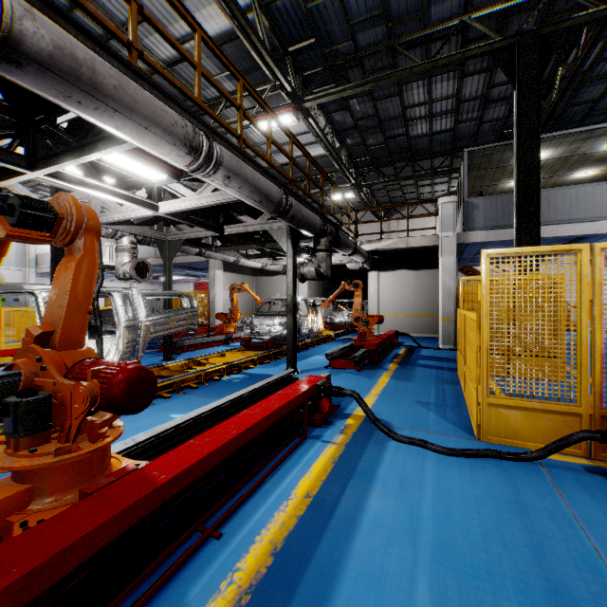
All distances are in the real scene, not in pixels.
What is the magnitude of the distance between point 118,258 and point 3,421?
198 inches

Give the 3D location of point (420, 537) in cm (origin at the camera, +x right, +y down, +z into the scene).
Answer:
(81, 162, 210)

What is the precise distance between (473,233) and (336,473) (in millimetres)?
10608

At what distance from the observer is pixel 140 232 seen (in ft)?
25.8

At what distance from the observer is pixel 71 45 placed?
2252 mm

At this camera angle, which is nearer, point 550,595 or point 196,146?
point 550,595

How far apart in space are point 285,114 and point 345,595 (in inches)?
438

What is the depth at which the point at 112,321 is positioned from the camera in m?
6.02

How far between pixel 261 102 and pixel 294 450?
6.01 m

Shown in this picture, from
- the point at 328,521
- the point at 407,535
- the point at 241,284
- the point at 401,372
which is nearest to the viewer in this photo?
the point at 407,535

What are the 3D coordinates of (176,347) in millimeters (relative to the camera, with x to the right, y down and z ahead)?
(-4019, 1400, 9633)

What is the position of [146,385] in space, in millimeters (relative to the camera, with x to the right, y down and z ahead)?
(-965, 504, 1866)

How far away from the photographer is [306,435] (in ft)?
12.0

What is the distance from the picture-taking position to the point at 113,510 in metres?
1.48

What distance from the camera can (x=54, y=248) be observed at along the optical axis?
10.1 metres

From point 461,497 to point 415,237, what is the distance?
10.4 m

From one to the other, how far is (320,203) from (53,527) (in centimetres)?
841

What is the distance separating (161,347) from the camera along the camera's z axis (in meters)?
9.83

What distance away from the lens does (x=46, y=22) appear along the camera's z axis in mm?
2133

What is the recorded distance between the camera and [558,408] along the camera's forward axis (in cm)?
327

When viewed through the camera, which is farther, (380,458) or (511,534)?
(380,458)

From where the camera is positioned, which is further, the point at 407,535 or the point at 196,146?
the point at 196,146

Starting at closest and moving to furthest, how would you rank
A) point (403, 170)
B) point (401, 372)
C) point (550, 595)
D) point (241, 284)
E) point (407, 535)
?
point (550, 595), point (407, 535), point (401, 372), point (241, 284), point (403, 170)
